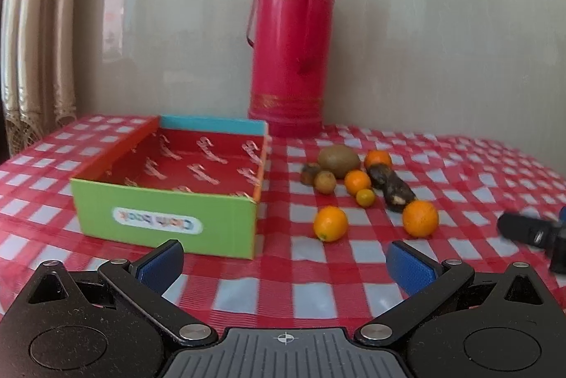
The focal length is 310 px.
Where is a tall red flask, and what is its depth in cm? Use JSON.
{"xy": [294, 3], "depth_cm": 46.6}
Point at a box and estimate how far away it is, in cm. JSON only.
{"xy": [186, 180], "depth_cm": 36.6}
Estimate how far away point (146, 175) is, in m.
0.363
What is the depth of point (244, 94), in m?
0.678
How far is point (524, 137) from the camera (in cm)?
72.2
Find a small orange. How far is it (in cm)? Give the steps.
Pixel: (330, 223)
Endpoints: (330, 206), (330, 241)
Size in pixels = 241 - 206 = 35 px
True size ≈ 3.2 cm
Depth = focal length · true size / size in pixels = 310 · 3.2 / 35 = 28.3 cm
